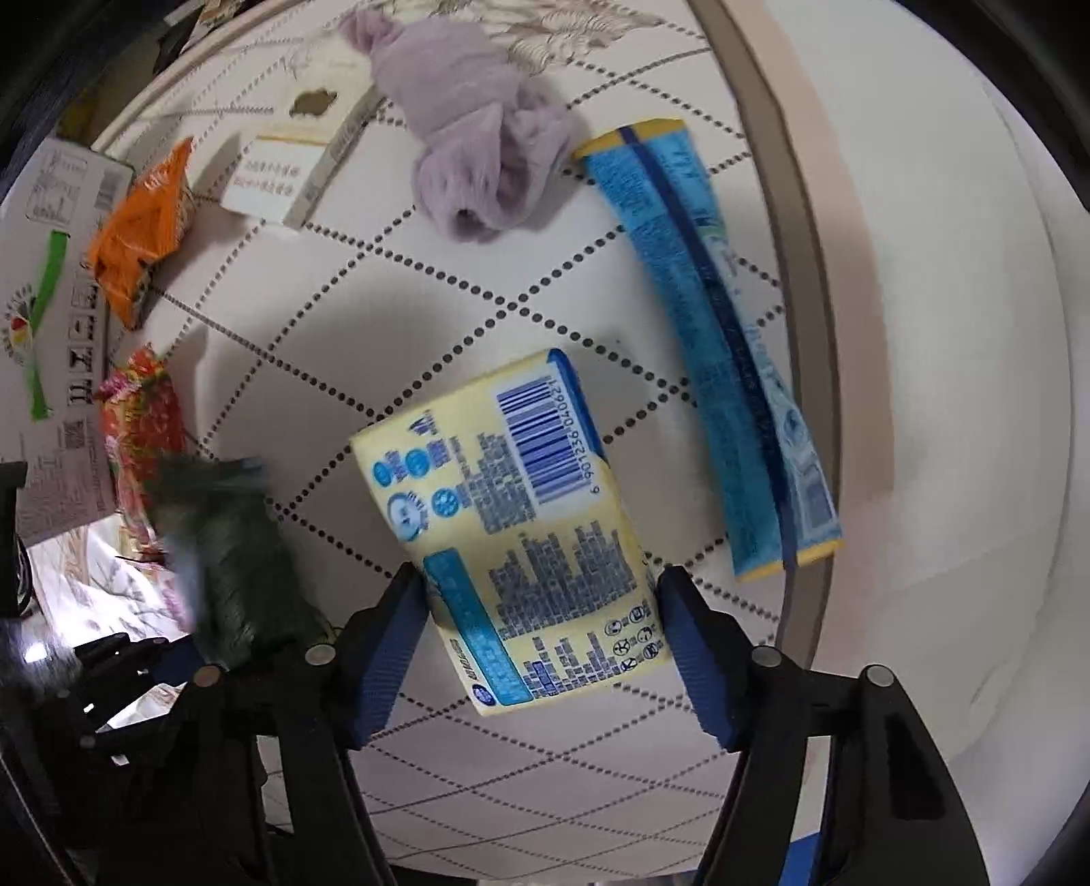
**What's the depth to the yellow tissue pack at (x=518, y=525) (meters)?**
That's 0.101 meters.

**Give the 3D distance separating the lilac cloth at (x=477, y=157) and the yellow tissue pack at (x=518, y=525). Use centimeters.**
Roughly 10.5 centimeters in a straight line.

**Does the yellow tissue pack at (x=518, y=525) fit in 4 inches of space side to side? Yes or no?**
yes

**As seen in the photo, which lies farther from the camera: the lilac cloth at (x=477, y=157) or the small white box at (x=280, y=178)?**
Probably the small white box.

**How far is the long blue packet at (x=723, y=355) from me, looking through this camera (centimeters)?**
Maybe 11.2 centimeters.

